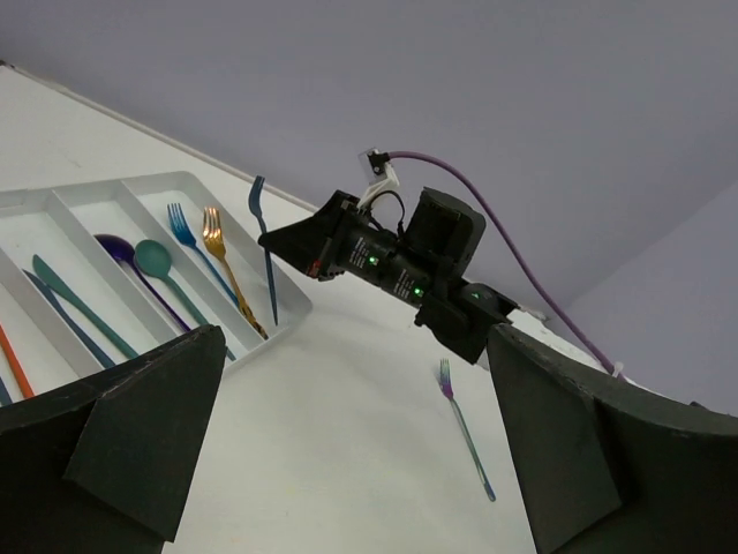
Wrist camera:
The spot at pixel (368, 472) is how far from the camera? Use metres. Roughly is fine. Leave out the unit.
0.51
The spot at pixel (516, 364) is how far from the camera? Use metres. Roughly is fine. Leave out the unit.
0.12
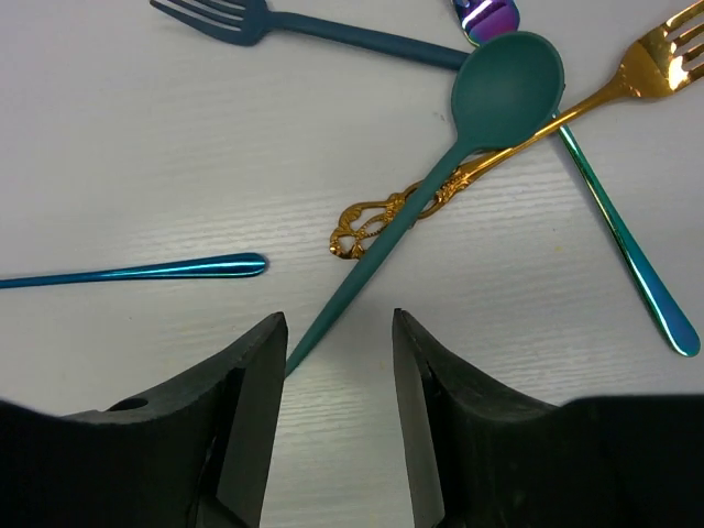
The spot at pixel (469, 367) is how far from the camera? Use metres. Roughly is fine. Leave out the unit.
0.10
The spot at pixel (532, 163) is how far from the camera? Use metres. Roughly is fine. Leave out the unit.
0.19
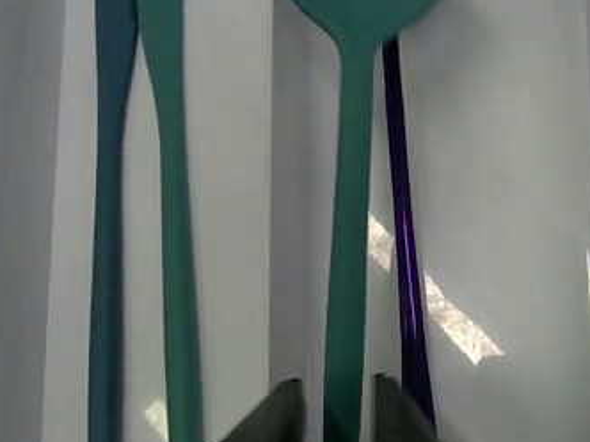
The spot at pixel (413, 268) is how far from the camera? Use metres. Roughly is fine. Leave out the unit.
0.18
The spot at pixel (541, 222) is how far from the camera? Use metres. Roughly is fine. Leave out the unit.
0.17
